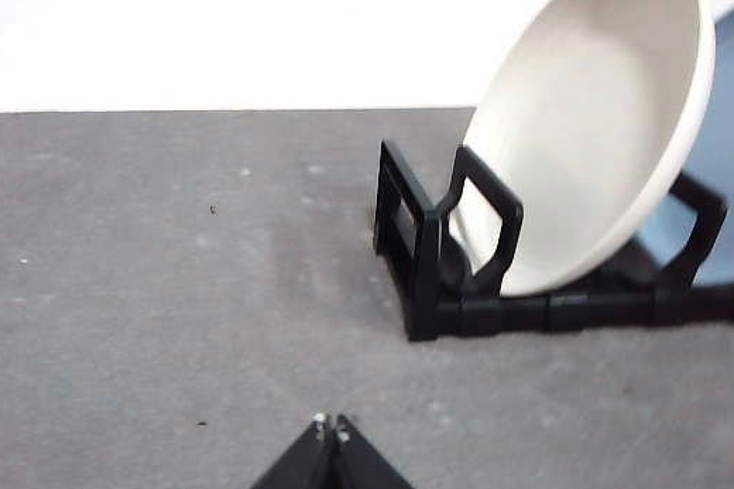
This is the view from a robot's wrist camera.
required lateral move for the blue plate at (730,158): Right.
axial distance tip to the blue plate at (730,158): 31.4 cm.
